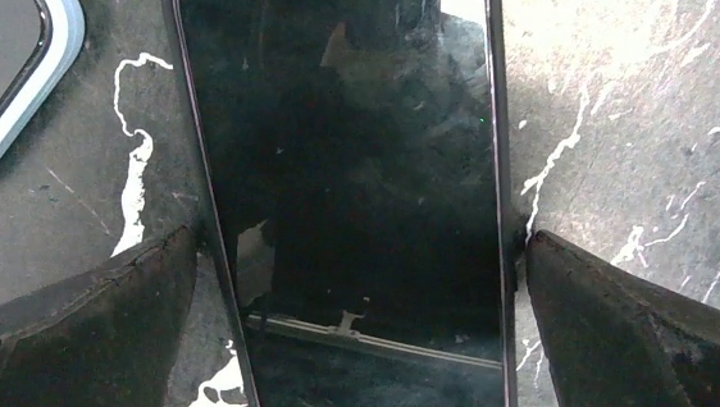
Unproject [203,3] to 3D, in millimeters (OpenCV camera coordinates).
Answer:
(-34, -44, 120)

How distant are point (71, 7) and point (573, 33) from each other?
0.389 feet

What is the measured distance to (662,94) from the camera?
0.445ft

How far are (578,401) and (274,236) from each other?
0.078 metres

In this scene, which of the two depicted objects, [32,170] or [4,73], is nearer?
[4,73]

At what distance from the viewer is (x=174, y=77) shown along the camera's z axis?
0.419ft

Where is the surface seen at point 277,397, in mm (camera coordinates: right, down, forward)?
(-23, 54, 156)

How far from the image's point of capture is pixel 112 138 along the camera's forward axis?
14.3cm

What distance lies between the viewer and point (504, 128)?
130mm

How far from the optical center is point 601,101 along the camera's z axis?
137 mm

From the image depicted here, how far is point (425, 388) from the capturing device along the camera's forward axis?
0.509 feet

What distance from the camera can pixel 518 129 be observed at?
0.140 m

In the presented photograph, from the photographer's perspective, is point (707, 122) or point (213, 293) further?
point (213, 293)

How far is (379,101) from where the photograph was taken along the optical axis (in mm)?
128

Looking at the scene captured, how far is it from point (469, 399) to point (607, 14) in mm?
108

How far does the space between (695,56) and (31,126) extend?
0.168 metres

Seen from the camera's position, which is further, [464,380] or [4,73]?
[464,380]

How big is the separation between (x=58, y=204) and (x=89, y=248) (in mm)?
15

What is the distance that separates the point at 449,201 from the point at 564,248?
0.029m

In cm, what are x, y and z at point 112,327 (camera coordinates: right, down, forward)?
(-4.6, 2.3, 10.4)

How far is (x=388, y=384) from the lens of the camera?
0.155m
